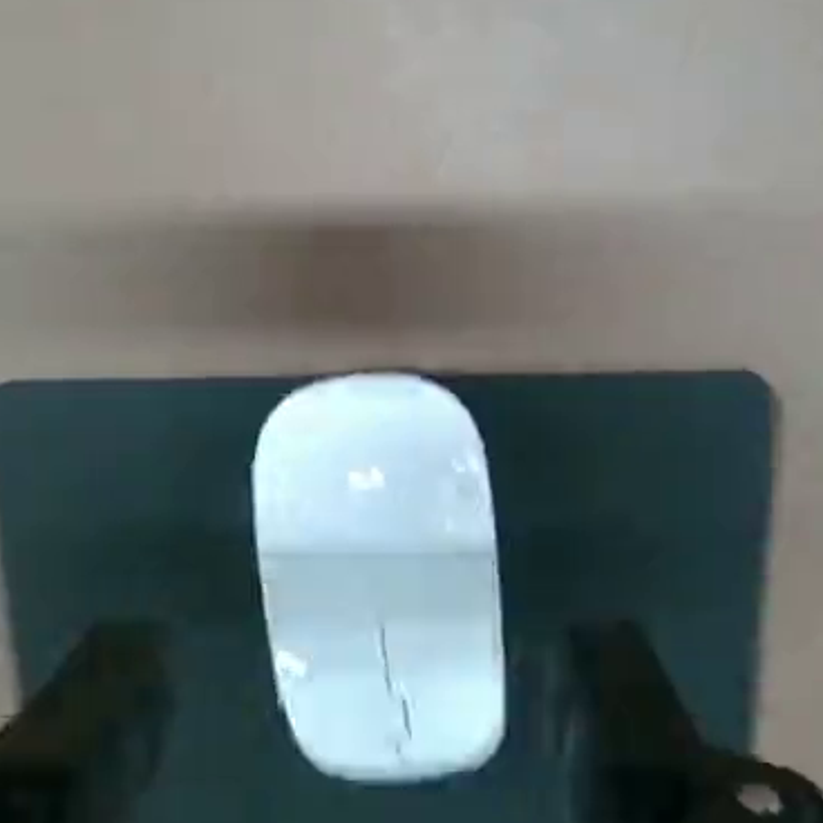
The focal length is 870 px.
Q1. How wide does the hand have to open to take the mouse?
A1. 57 millimetres

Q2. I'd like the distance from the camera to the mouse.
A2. Looks like 207 millimetres.

